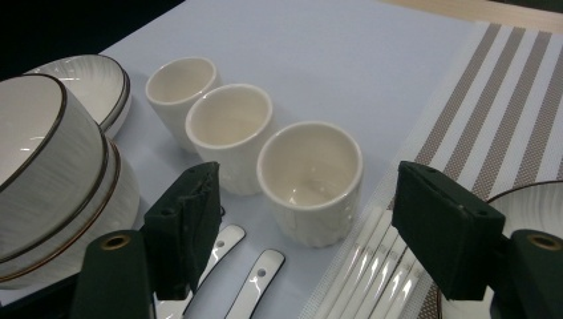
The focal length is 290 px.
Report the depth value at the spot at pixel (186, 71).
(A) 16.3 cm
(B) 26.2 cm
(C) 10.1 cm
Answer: B
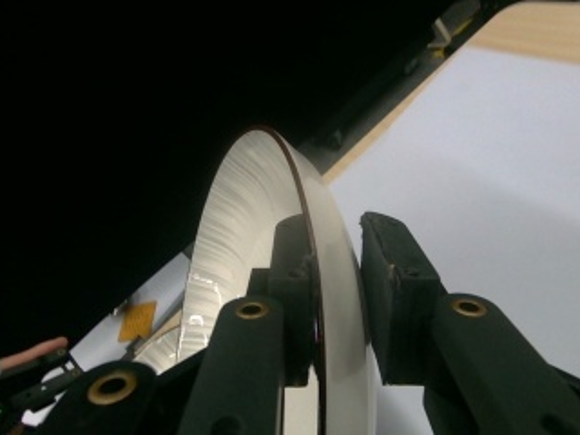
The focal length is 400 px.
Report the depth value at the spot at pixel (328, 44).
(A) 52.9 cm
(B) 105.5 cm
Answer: B
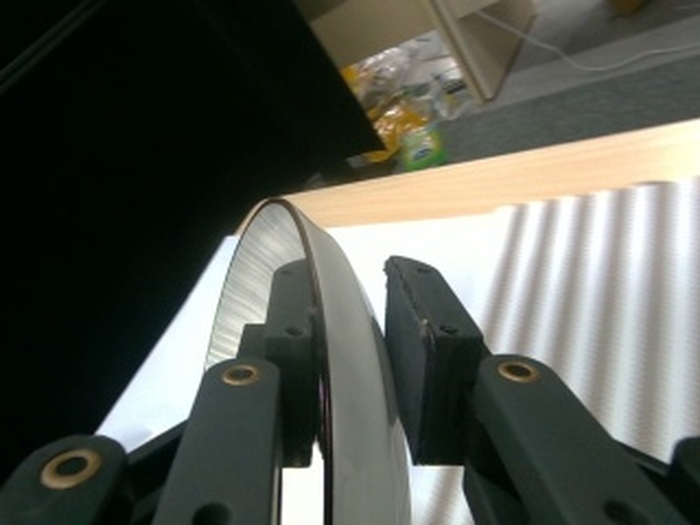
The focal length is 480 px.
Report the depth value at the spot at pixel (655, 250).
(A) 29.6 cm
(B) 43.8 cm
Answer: A
